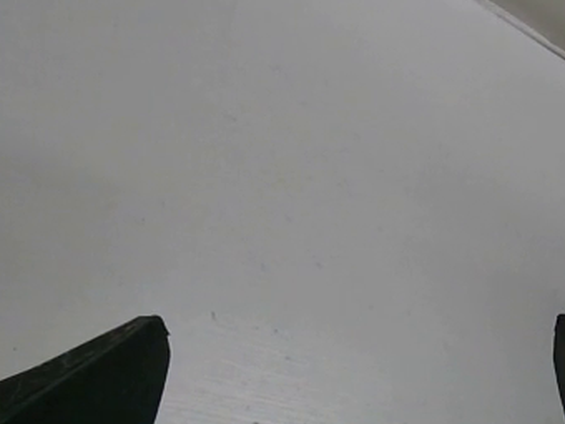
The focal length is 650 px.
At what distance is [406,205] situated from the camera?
525 mm

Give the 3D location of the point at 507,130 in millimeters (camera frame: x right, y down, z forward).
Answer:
(220, -81, 619)

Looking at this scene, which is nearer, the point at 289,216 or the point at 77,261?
the point at 77,261

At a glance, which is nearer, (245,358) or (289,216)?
(245,358)

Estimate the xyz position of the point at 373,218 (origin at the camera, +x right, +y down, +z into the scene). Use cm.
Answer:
(7.1, 0.5, 50.5)

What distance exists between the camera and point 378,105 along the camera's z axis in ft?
1.81

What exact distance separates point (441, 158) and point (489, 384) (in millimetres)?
199

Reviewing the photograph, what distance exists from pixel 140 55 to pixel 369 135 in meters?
0.18

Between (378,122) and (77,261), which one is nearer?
(77,261)

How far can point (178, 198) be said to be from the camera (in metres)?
0.44

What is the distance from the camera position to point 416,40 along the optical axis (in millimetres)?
606

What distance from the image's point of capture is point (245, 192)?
0.46 meters

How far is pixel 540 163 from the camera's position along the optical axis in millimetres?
626

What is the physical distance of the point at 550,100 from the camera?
2.203 ft

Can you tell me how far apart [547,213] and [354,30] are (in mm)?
250

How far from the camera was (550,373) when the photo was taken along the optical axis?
0.53 metres

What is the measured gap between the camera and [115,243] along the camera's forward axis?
0.41 metres

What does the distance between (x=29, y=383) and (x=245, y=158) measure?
373mm

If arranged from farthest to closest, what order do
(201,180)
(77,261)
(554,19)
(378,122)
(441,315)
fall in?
1. (554,19)
2. (378,122)
3. (441,315)
4. (201,180)
5. (77,261)

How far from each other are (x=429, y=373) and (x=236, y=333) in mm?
154

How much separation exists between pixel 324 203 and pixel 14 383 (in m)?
0.39

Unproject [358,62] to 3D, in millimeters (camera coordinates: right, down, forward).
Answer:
(66, -127, 561)

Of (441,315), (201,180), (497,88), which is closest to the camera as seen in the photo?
(201,180)
